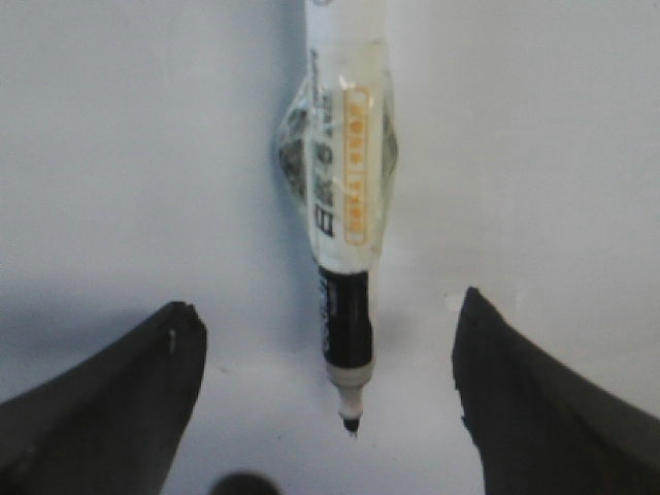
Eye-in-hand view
Query: Identify whichever of the surface at (404, 319) and the surface at (538, 443) lies farther from the camera.
Result: The surface at (404, 319)
Query: What's the depth of the surface at (561, 95) in this frame?
Result: 136 mm
Query: Quick one: depth of the surface at (125, 470)?
Result: 92 mm
